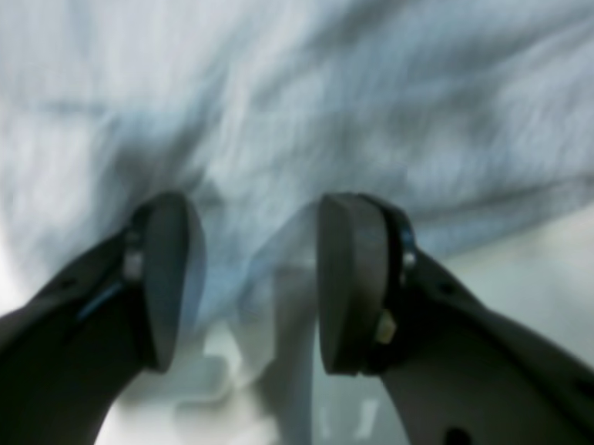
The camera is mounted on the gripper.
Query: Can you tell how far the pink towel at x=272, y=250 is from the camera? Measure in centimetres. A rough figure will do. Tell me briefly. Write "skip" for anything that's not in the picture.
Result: skip
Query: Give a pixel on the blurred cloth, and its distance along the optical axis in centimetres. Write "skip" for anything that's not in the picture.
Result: x=383, y=78, 13 cm
